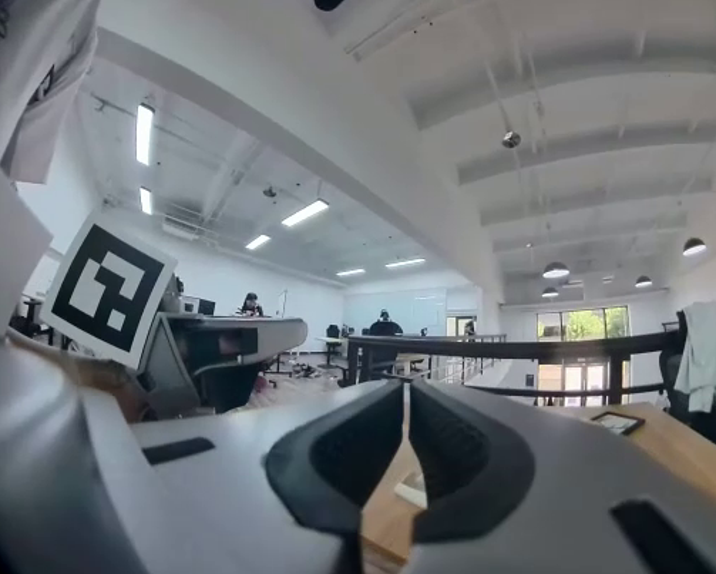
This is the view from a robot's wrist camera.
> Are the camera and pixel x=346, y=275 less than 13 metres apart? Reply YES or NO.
YES
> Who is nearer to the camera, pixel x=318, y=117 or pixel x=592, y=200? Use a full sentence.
Of pixel x=318, y=117 and pixel x=592, y=200, the shallower in depth is pixel x=318, y=117.
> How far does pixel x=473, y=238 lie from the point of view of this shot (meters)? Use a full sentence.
As far as I can tell, pixel x=473, y=238 is 3.77 metres from the camera.
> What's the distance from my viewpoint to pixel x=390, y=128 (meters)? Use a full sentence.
From where the picture was taken, pixel x=390, y=128 is about 1.92 metres away.
